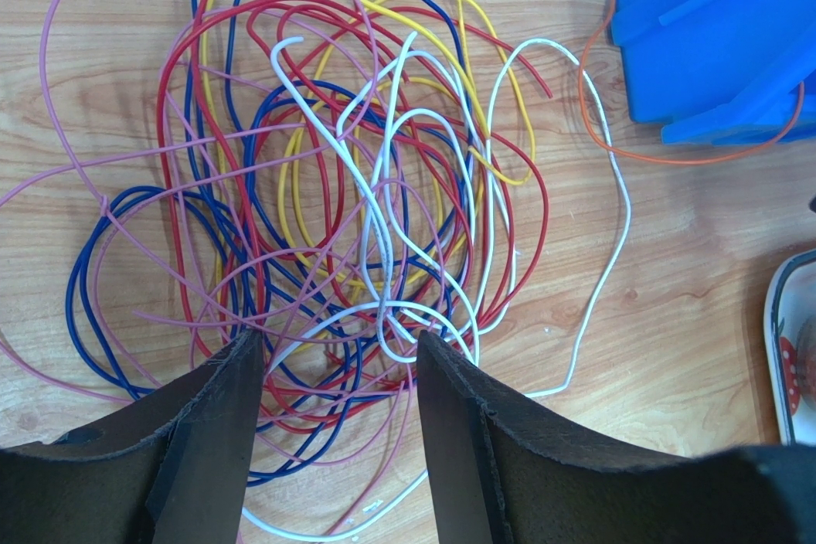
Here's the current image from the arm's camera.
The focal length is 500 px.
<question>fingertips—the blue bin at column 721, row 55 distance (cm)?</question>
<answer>Approximately 22.1 cm.</answer>
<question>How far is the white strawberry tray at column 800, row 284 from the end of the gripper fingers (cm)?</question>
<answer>Approximately 33.5 cm.</answer>
